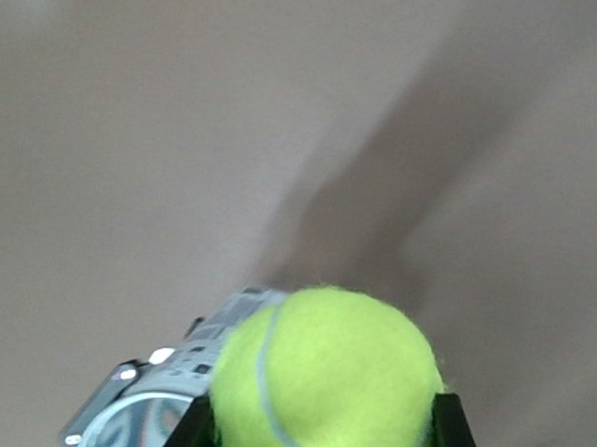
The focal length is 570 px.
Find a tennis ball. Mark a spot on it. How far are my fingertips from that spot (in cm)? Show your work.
Where the fingertips would meet: at (325, 418), depth ~ 16.4 cm
Tennis ball: at (325, 385), depth ~ 13.5 cm
Ahead = object depth - fingertip depth = 13.5 - 16.4 = -2.9 cm
Right of the fingertips ~ 0.2 cm
Down from the fingertips ~ -1.9 cm
Total distance = sqrt(ahead**2 + right**2 + down**2) = sqrt((-2.9)**2 + 0.2**2 + (-1.9)**2) = 3.5 cm
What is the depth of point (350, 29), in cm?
41.1
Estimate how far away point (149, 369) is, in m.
0.206
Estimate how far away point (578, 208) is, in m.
0.426
